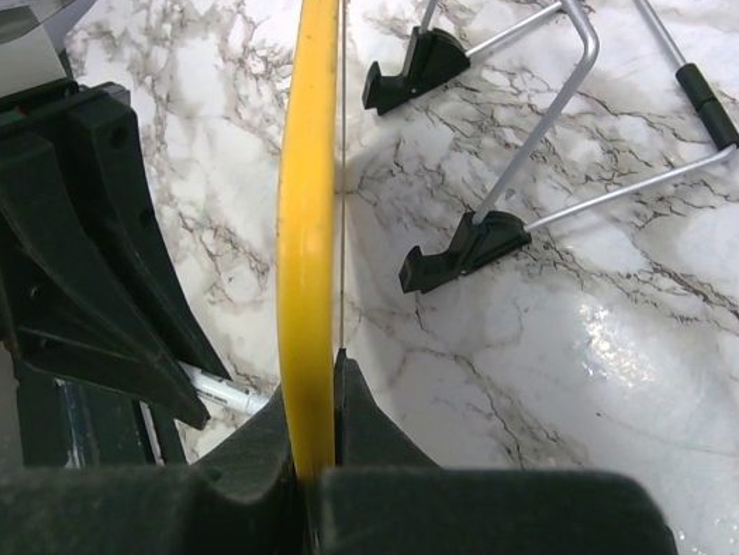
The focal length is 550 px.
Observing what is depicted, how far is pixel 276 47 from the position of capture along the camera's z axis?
1.584 ft

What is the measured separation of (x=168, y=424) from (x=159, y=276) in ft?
0.727

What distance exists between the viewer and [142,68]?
58.3cm

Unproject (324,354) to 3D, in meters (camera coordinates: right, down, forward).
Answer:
(-0.006, 0.010, 0.069)

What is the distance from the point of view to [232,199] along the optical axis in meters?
0.442

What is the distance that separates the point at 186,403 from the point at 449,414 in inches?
5.76

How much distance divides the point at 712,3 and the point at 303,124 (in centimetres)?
33.5

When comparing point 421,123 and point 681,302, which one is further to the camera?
point 421,123

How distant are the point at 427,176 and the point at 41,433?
0.381 meters

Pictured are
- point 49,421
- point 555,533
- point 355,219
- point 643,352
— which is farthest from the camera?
point 49,421

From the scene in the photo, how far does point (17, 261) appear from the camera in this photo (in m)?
0.185

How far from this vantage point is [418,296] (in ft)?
1.091

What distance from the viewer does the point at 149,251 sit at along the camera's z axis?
20.9cm

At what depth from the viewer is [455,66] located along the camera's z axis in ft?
1.207

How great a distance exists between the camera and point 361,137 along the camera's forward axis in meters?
0.400

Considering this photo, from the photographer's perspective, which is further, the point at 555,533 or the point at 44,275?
the point at 44,275

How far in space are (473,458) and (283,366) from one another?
0.238m

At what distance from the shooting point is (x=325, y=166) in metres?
0.069

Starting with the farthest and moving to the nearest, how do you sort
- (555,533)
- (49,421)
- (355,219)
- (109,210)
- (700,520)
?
1. (49,421)
2. (355,219)
3. (700,520)
4. (109,210)
5. (555,533)

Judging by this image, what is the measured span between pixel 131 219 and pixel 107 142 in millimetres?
29

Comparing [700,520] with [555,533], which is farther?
[700,520]

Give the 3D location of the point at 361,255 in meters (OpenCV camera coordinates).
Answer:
(-0.006, -0.014, 0.363)

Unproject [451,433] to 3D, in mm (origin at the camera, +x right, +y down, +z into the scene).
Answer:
(44, 83, 295)
